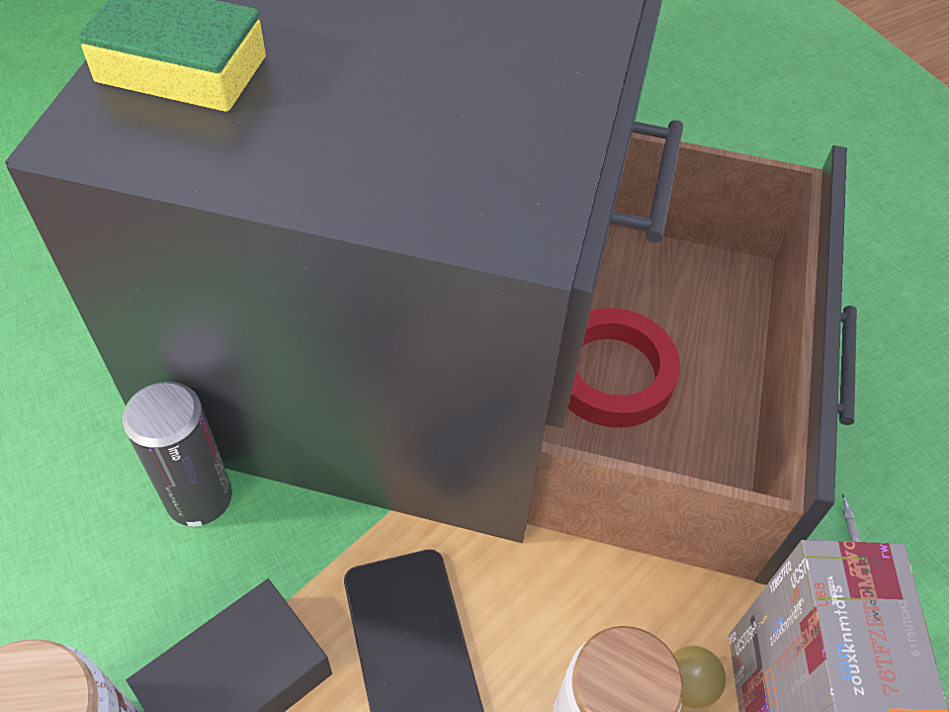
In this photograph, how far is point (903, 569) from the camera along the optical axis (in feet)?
1.827

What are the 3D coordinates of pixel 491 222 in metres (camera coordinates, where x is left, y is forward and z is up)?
(-0.009, 0.513, 0.073)

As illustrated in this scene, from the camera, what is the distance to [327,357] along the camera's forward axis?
1.958 ft

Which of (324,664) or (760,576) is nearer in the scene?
(324,664)

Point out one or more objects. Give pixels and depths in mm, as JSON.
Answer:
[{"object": "ball", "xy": [700, 676], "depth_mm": 646}]

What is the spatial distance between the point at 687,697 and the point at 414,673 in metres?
0.192

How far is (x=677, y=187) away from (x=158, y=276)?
0.496 m

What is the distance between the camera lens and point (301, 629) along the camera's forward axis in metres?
0.655

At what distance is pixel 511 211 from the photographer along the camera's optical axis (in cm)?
51.8

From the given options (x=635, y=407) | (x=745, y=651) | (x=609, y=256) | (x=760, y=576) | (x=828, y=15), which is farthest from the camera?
(x=828, y=15)

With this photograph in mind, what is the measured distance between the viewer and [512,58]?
23.43 inches

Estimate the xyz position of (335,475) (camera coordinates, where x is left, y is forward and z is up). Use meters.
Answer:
(0.108, 0.730, -0.093)

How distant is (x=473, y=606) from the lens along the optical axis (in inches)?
28.05

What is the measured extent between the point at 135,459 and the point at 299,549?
6.37 inches

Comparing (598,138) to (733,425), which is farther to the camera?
(733,425)

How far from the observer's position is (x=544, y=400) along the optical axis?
1.884 ft

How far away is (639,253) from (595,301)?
76 millimetres

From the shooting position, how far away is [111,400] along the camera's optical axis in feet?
2.647
